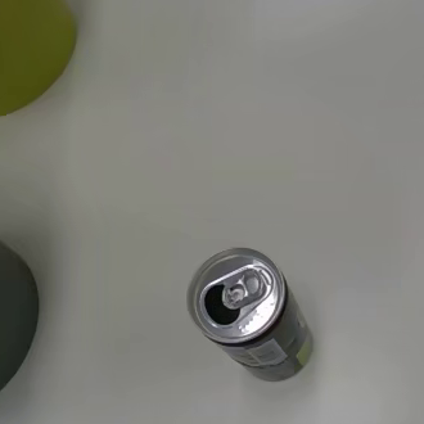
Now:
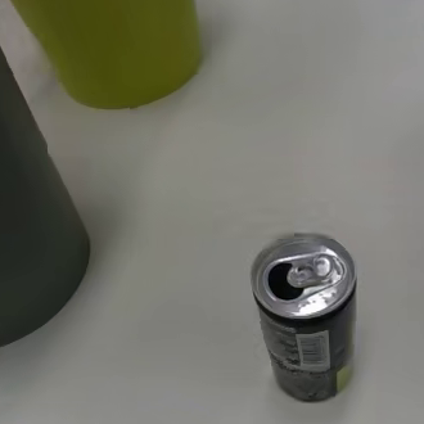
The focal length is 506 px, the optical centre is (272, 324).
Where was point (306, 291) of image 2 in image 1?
[243, 310]
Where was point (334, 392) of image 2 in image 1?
[300, 367]
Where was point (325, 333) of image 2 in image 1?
[272, 341]
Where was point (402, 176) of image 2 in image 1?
[315, 119]
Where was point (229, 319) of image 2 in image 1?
[186, 318]
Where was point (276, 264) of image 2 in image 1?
[209, 288]
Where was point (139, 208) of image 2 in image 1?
[66, 224]
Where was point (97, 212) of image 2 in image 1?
[27, 239]
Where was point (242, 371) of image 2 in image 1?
[212, 366]
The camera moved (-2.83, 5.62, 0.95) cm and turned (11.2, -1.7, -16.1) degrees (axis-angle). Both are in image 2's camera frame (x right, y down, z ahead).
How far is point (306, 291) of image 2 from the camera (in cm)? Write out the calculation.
In image 1: (243, 310)
Lens distortion: small
Corrected for the turn = (243, 310) rotated by (-11.2, 1.7, 16.1) degrees = (249, 403)
Parallax in y = 403 - 291 = 112 px
Pixels from centre = 403 - 324 = 79 px
Depth = (focal length × move down - pixels from centre × move ahead) / parallax = (506 × 5.62 - 79 × 0.95) / 112 = (2843.72 - 75.05) / 112 = 2768.67 / 112 = 24.7 cm
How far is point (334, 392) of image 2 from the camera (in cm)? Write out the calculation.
In image 1: (300, 367)
Lens distortion: small
Corrected for the turn = (300, 367) rotated by (-11.2, 1.7, 16.1) degrees = (289, 477)
Parallax in y = 477 - 392 = 85 px
Pixels from centre = 477 - 324 = 153 px
Depth = (focal length × move down - pixels from centre × move ahead) / parallax = (506 × 5.62 - 153 × 0.95) / 85 = (2843.72 - 145.35) / 85 = 2698.37 / 85 = 31.7 cm
